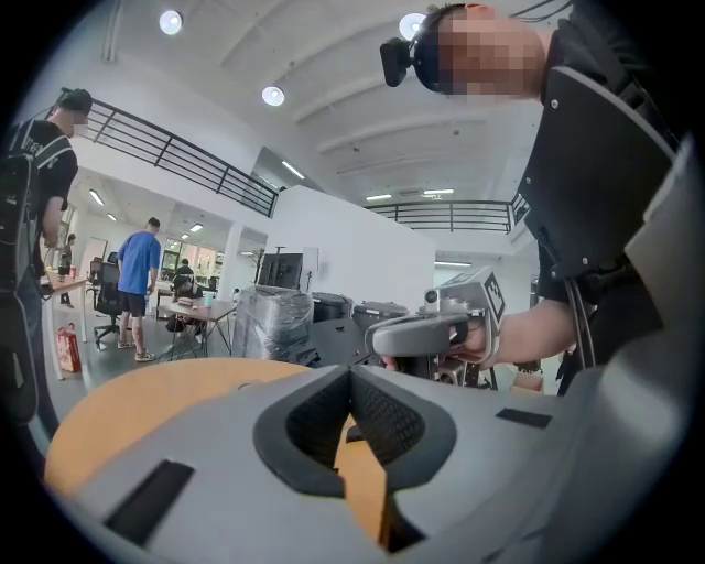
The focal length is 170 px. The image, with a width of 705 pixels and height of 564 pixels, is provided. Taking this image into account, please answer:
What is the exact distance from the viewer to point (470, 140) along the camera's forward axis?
431.5cm

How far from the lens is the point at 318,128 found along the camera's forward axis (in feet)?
17.787

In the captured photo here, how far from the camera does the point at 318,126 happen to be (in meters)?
5.319

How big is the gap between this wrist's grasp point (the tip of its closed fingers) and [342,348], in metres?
1.355

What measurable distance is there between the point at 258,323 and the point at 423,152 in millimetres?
8108

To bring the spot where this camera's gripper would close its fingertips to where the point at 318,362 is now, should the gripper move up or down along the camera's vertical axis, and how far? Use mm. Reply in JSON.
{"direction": "down", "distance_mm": 656}

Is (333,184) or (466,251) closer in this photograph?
(466,251)

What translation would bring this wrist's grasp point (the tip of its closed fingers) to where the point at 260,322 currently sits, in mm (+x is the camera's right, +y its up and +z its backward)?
(-989, -437, -1522)

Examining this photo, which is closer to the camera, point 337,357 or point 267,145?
point 337,357

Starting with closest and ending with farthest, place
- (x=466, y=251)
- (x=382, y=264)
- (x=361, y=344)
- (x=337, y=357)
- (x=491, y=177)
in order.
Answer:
1. (x=337, y=357)
2. (x=361, y=344)
3. (x=382, y=264)
4. (x=466, y=251)
5. (x=491, y=177)

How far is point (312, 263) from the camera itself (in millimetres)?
3608

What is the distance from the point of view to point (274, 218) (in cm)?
542.4

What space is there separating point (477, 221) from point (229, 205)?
25.246ft

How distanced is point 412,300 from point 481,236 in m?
3.374

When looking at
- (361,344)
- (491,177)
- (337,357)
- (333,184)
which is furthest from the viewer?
(333,184)

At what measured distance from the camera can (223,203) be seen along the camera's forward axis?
156.10 inches

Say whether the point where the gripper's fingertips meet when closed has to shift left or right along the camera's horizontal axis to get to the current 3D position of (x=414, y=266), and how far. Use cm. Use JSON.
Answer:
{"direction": "right", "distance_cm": 123.1}

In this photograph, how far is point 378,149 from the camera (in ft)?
19.935

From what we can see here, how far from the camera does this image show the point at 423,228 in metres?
5.061

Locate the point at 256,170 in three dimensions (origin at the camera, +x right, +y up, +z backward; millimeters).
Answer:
(-4663, 5264, -6650)

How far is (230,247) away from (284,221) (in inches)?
74.59

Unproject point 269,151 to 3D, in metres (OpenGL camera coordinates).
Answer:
(-3.510, 5.411, -5.678)

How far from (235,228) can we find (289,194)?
217.4 centimetres

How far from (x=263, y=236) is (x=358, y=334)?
5462 millimetres

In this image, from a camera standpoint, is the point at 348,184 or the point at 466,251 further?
the point at 348,184

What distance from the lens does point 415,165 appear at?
648.9cm

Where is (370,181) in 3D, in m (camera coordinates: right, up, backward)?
(1.055, 5.168, -8.149)
